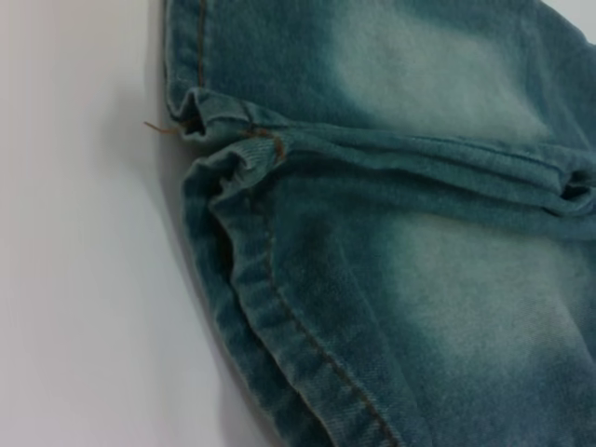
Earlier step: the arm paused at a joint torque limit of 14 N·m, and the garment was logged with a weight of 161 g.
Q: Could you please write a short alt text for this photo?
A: A close-up of a crumpled, faded piece of clothing with visible stitching against a pale background.
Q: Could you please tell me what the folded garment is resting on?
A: The folded garment is resting on a plain, whitish surface.
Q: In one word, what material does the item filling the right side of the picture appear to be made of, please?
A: Denim
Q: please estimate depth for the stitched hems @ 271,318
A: 0.194 m
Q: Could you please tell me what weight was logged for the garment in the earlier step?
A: The garment was logged with a weight of 161 g.
